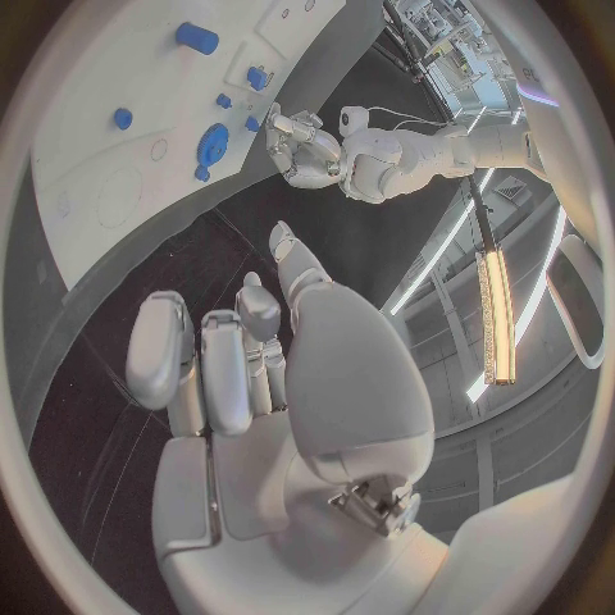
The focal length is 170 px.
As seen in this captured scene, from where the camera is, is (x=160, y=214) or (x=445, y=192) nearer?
(x=160, y=214)

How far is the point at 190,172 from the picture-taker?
21.0 cm

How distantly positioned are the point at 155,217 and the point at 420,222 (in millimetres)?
1502

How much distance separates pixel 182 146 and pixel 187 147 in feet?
0.038

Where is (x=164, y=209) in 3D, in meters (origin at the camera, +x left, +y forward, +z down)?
(0.219, 0.209, -0.126)

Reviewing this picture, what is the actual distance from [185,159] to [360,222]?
1097 millimetres

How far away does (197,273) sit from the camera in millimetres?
687

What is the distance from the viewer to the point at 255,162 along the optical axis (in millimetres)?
420

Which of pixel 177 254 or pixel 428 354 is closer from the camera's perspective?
pixel 177 254

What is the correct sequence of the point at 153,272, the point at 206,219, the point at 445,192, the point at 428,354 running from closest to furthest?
the point at 153,272, the point at 206,219, the point at 445,192, the point at 428,354

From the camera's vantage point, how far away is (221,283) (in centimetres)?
78.6

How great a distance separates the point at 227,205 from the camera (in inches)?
30.93

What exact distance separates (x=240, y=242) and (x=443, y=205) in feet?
5.042

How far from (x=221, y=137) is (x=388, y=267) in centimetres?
130.4

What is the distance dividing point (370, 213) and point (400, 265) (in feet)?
1.425

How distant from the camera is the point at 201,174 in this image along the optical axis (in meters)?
0.225

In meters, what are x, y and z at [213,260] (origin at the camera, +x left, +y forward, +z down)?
(0.416, 0.744, -0.176)

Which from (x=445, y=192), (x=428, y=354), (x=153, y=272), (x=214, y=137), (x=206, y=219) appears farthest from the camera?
(x=428, y=354)

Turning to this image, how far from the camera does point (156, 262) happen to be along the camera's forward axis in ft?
1.743

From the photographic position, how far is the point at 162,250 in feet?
1.784

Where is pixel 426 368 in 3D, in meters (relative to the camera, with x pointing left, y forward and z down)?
(-1.989, 2.280, 0.782)

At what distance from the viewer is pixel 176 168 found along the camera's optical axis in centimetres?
17.6

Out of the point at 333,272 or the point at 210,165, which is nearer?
the point at 210,165
